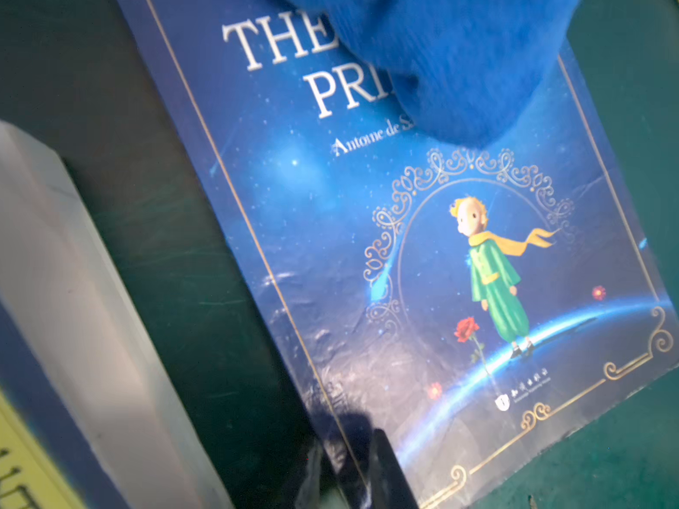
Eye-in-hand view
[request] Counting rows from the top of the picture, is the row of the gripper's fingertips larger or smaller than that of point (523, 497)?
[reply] The row number is smaller for the gripper's fingertips.
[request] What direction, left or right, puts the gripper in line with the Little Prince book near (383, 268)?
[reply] Right, I think.
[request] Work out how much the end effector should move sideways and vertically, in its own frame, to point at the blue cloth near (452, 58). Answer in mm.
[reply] It's 32 mm right and 99 mm up in the gripper's frame.
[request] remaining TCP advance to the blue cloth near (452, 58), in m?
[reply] Roughly 0.043 m.
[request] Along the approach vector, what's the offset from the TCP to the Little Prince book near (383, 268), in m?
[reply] Around 0.027 m to go.
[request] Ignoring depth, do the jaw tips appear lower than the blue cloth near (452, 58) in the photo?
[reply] Yes.
